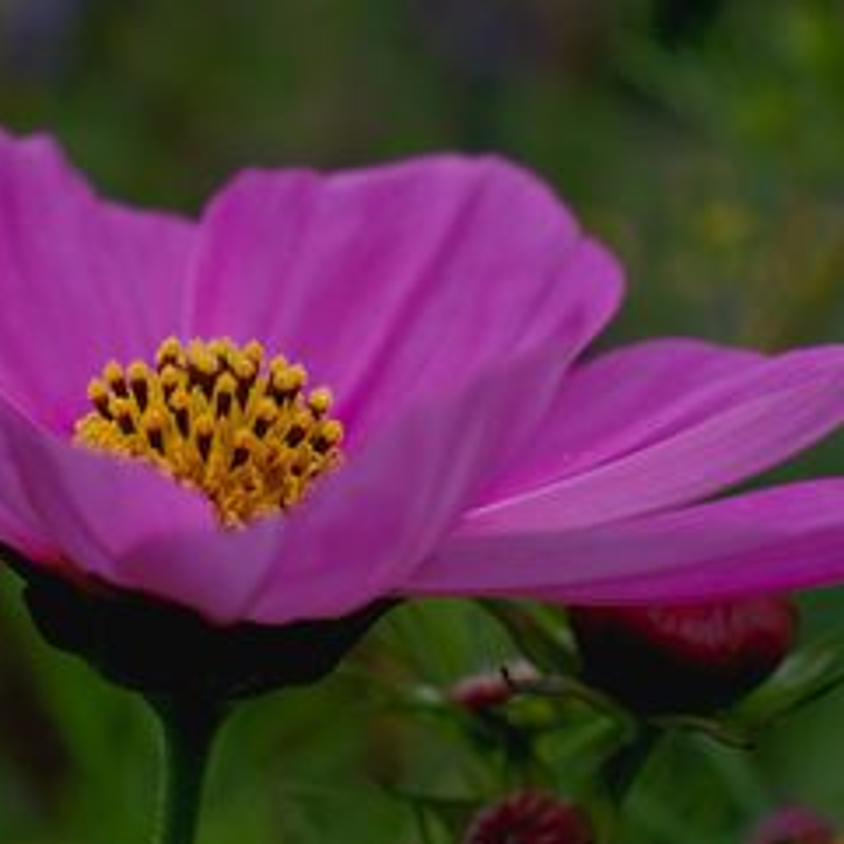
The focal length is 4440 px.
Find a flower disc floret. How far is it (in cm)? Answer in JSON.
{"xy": [218, 425], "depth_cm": 23.1}
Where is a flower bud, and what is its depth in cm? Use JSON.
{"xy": [684, 649], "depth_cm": 20.7}
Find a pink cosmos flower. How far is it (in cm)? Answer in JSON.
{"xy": [236, 429], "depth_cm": 23.2}
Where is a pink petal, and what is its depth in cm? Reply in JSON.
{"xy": [716, 544], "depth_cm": 19.1}
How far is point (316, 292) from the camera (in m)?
0.25
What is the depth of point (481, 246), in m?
0.24
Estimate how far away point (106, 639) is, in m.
0.20
